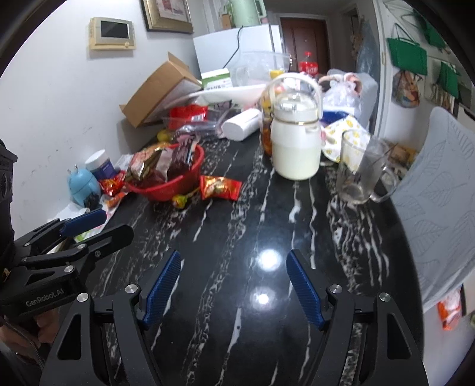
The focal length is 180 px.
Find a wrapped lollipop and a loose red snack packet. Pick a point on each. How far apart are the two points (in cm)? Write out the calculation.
Wrapped lollipop: at (180, 200), depth ≈ 32.5 cm
Loose red snack packet: at (219, 187), depth ≈ 33.0 cm
Gap across the image ≈ 7.5 cm
Depth gap = 33.0 - 32.5 = 0.5 cm
Total distance = √(gap across the image² + depth gap²) = √(7.5² + 0.5²) = 7.5 cm
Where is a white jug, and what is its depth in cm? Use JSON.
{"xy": [297, 148], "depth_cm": 28.7}
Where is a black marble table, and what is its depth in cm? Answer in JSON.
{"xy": [252, 222], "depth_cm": 28.9}
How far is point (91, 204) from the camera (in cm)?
36.1
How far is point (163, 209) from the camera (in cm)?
34.8
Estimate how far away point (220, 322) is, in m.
0.184
